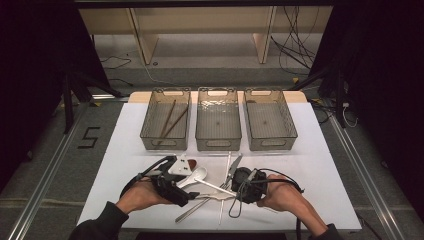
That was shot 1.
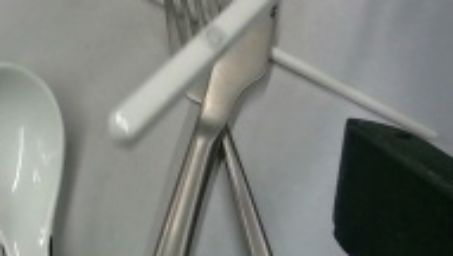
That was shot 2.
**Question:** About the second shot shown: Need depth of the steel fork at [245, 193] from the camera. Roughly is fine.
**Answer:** It's roughly 8 inches from the lens.

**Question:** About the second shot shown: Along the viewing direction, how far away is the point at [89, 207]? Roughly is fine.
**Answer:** It's about 8 inches away.

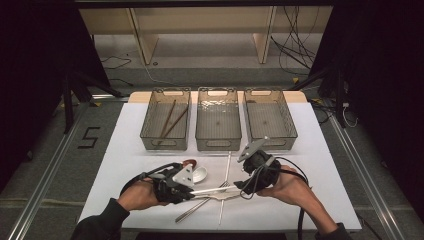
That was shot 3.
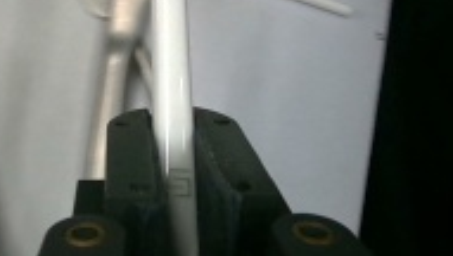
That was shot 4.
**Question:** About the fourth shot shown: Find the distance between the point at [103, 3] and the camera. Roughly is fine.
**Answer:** Estimated at 7 inches.

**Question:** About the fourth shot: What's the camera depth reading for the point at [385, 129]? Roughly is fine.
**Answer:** Roughly 8 inches.

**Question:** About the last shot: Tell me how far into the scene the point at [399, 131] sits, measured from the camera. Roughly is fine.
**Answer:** About 9 inches from the camera.

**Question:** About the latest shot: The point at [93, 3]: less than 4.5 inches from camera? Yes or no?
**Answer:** no

